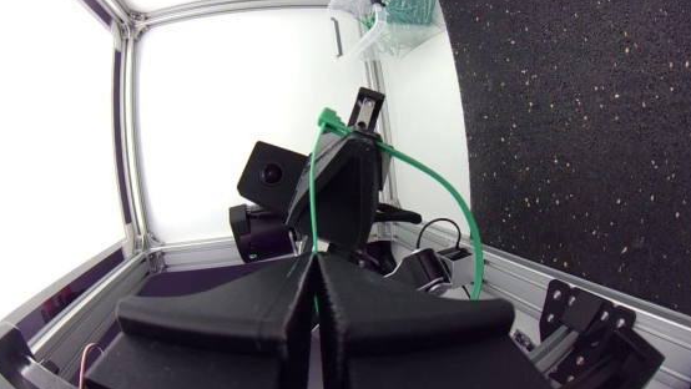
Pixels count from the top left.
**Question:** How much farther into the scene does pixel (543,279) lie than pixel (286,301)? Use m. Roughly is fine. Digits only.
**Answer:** 0.28

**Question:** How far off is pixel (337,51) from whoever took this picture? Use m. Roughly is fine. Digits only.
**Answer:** 0.67

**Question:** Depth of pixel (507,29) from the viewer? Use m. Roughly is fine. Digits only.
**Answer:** 0.34

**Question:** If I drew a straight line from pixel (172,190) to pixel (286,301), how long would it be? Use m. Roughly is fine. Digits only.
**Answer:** 0.80

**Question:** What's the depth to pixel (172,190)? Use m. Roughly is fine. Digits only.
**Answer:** 0.69

